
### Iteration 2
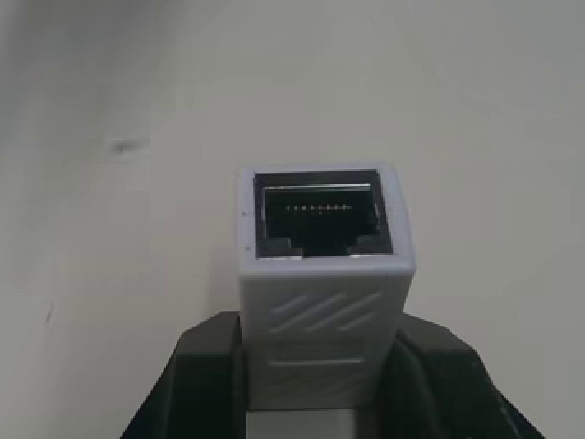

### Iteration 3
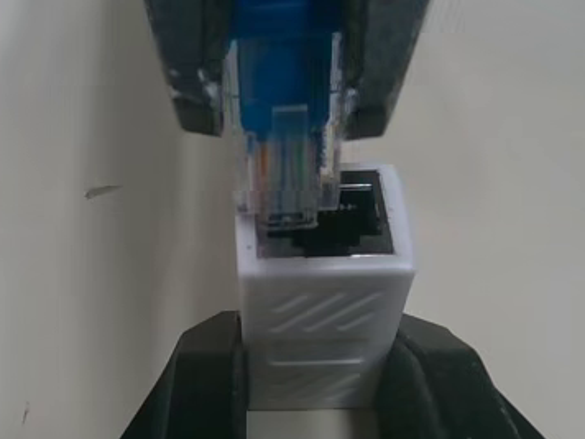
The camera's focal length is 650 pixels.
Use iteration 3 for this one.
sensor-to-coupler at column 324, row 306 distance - 76mm
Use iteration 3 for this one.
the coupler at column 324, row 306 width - 20mm
